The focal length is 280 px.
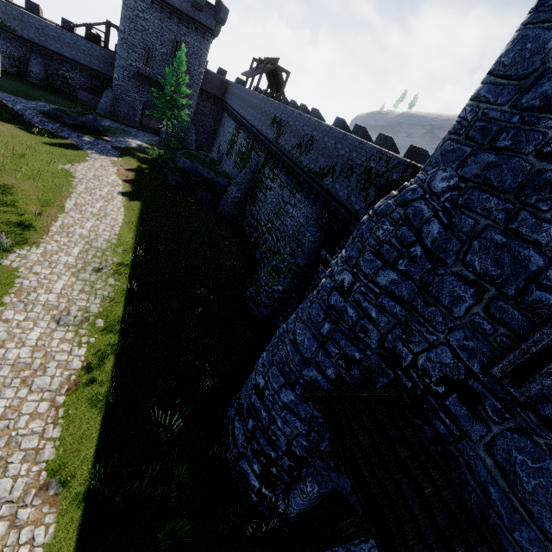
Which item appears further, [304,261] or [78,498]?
[304,261]

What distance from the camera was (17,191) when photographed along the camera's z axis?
49.6ft

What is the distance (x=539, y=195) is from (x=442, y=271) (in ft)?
5.82

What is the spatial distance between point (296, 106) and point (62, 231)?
2562cm

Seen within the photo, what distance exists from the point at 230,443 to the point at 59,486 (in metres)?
4.47

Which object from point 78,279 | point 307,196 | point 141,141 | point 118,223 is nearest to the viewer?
point 78,279

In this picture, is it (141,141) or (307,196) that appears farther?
(141,141)

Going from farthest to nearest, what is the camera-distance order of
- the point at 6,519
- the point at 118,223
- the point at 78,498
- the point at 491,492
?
1. the point at 118,223
2. the point at 78,498
3. the point at 6,519
4. the point at 491,492

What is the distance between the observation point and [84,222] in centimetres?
1585

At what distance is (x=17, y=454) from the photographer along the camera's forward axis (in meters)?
6.97

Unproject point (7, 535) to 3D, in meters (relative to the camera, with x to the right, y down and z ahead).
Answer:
(-5.77, 5.57, 5.93)

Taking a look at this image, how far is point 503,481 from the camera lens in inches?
156

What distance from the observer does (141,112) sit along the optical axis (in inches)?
1481

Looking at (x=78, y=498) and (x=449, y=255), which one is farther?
(x=78, y=498)

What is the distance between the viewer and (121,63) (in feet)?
111

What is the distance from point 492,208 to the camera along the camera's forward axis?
471cm

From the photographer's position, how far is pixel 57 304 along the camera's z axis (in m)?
10.9

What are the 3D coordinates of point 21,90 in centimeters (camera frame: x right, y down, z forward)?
(-2695, -1956, 2919)

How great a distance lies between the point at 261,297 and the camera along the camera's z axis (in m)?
15.2

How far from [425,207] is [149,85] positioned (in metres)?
42.3

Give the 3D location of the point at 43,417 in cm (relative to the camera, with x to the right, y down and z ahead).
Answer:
(-656, 401, 779)

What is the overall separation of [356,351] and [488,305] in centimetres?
273

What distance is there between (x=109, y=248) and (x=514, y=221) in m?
16.6
